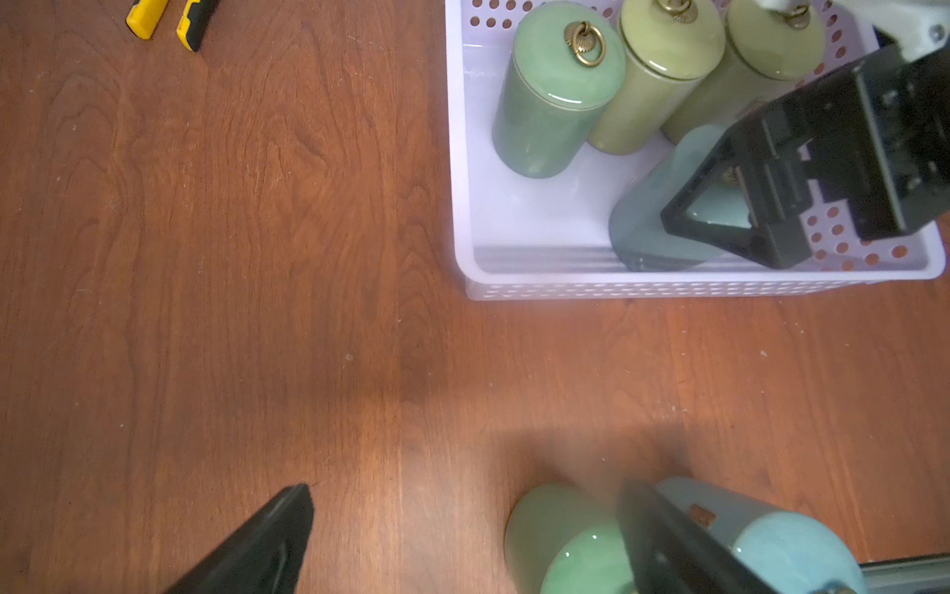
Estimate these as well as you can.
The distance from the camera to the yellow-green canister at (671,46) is 23.2 centimetres.
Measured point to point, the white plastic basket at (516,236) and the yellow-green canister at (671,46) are 16.2 centimetres apart.
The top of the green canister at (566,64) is 10.1 centimetres above the tabletop.
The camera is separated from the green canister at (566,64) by 21.8 centimetres.
